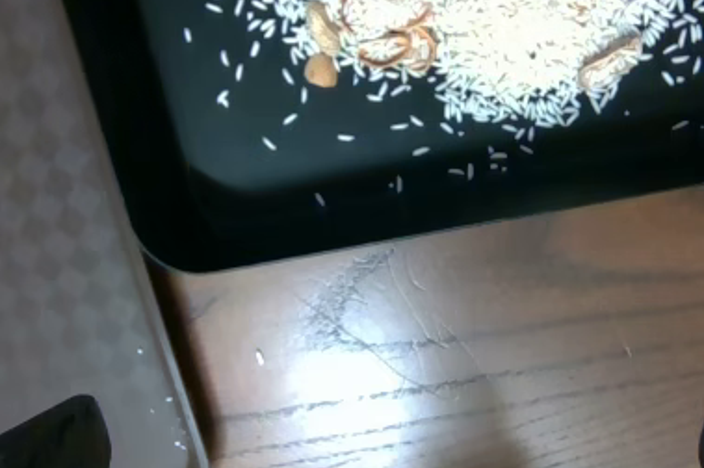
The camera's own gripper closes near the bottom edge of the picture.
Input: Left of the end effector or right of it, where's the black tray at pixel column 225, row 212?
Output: left
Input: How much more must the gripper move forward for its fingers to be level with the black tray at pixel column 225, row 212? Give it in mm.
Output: 168
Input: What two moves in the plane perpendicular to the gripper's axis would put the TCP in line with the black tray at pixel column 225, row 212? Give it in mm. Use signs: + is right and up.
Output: [-73, -32]
